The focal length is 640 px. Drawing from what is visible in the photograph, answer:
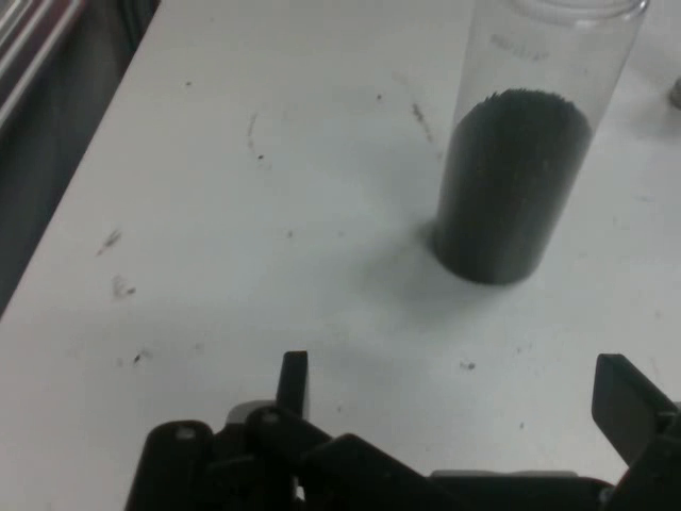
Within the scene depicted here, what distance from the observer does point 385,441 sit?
0.997 ft

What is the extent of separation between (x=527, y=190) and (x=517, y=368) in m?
0.093

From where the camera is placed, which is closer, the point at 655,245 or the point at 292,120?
the point at 655,245

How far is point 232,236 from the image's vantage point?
0.381 metres

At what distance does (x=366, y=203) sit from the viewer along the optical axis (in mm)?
398

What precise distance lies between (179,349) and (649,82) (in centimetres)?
37.8

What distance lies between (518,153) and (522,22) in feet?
0.198

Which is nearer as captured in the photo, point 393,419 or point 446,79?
point 393,419

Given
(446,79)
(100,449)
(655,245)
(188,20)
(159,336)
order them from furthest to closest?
(188,20) > (446,79) > (655,245) > (159,336) > (100,449)

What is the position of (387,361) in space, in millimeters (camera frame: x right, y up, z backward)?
(24, -54, -330)

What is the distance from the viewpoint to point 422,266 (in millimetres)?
367

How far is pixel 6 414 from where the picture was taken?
31.1 cm

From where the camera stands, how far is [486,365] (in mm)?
329

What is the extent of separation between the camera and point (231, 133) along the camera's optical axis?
1.431 feet

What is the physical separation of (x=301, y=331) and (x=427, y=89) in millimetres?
219

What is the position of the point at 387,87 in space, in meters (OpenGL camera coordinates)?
(0.034, 0.122, -0.467)

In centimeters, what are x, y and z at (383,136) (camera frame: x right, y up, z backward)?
(2.9, 8.0, -43.5)

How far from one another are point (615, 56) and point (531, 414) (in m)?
0.166

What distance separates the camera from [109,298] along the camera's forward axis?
353 millimetres

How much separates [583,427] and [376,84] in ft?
0.905

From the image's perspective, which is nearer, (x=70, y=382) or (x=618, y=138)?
(x=70, y=382)

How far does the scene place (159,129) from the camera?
17.25 inches

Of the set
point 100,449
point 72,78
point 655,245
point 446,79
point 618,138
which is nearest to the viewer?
point 100,449
